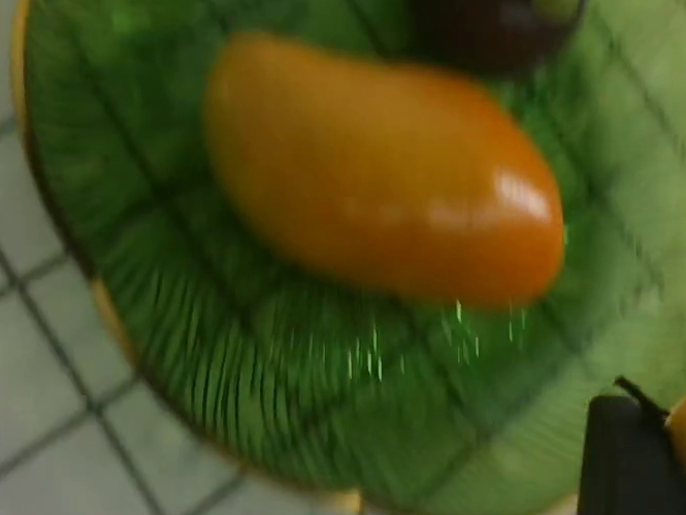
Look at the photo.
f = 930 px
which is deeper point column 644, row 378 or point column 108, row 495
Point column 644, row 378
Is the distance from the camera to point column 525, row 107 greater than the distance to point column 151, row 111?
Yes
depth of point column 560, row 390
31.1 centimetres
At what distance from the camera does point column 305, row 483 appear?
26.6 centimetres
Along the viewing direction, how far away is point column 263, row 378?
28.0 centimetres
